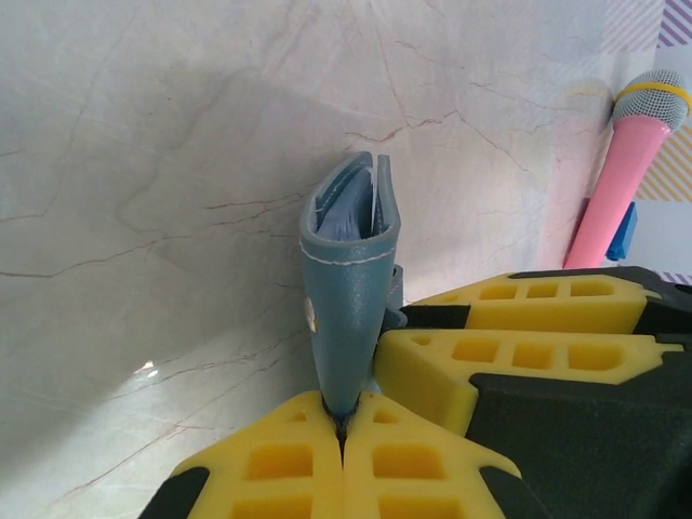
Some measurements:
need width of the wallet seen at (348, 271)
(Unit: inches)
0.6 inches
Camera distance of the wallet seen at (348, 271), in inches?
2.8 inches
